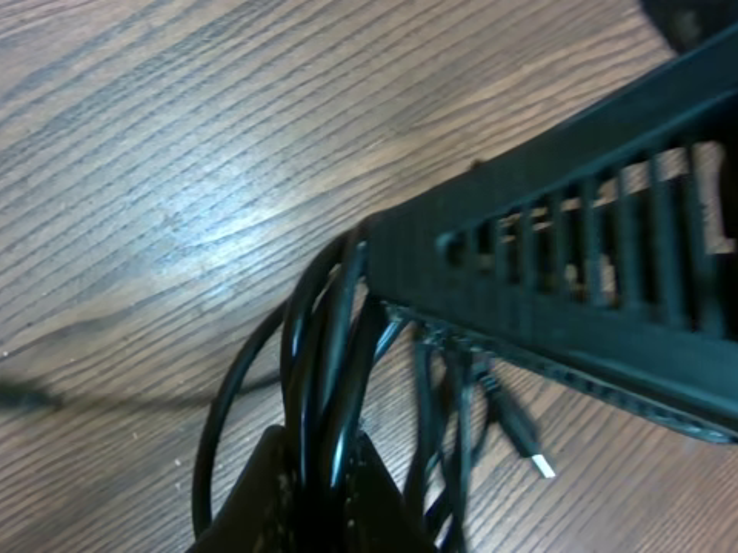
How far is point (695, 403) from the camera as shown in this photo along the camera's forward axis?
0.069 m

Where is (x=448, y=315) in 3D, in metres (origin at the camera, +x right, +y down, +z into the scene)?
(0.013, 0.007, 0.088)

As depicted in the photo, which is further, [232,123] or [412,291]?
[232,123]

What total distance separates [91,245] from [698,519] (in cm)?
38.9

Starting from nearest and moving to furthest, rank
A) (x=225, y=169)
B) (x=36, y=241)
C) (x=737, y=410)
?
(x=737, y=410) → (x=36, y=241) → (x=225, y=169)

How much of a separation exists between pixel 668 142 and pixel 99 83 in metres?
0.231

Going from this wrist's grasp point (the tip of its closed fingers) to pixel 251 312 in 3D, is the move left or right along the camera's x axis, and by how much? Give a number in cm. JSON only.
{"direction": "left", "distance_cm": 4.8}

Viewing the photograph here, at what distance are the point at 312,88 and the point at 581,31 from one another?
188mm

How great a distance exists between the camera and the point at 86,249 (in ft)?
0.699

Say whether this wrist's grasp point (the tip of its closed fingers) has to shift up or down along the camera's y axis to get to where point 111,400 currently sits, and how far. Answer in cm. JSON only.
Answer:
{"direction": "down", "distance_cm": 2.1}

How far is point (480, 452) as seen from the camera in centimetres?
27.7

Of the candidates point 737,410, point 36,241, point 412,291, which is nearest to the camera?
point 737,410

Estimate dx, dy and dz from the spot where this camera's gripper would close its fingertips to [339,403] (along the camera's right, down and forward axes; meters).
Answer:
(0.004, -0.012, -0.009)

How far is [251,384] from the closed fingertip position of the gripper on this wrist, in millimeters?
149

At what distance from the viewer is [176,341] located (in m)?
0.224

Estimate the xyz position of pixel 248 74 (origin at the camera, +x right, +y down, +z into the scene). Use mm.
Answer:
(-61, -102, 247)

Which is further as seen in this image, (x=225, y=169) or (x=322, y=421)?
(x=225, y=169)

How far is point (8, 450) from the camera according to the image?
7.70 inches

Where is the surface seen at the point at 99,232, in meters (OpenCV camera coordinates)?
(-0.122, -0.020, 0.215)

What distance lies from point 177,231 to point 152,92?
2.66 inches

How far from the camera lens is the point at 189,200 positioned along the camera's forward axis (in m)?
0.231

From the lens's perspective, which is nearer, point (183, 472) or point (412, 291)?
point (412, 291)

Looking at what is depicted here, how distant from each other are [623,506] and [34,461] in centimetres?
31.9

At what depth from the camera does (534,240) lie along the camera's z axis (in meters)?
0.087

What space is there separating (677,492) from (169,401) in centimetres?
31.1

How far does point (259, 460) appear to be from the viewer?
0.076 m

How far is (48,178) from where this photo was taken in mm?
209
